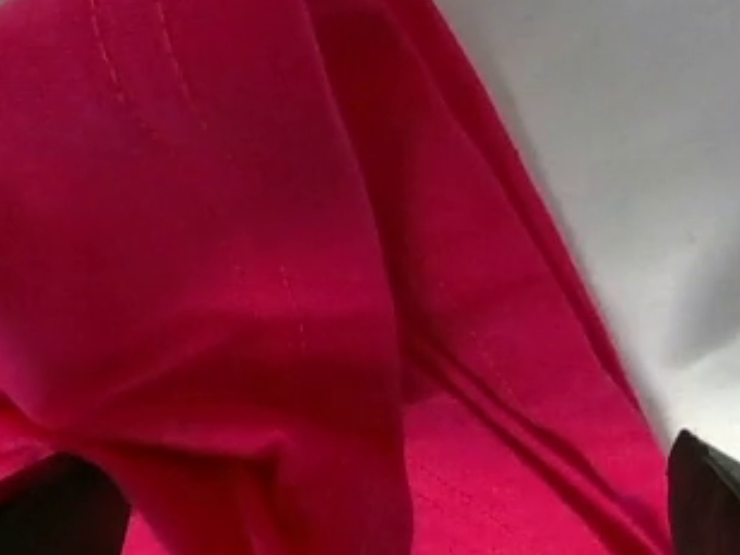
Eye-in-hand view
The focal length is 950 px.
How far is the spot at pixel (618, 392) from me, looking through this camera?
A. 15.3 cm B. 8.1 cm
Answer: A
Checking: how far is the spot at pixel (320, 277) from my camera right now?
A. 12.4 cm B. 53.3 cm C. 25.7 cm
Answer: A
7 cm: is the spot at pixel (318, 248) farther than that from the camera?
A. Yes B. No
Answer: A
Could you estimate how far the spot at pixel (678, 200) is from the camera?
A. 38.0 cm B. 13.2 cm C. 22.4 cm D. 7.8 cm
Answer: B
